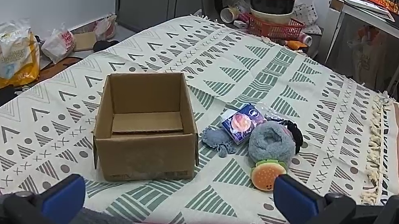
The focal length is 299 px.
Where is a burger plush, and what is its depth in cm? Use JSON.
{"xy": [268, 172], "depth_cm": 47.5}
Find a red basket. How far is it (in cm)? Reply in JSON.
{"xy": [275, 29], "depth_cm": 96.5}
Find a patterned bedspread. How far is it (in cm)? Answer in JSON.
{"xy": [263, 75], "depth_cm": 79.4}
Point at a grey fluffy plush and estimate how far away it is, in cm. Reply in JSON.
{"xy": [270, 140], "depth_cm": 51.6}
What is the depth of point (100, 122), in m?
0.486
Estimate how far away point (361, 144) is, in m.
0.609
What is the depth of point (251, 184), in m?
0.499
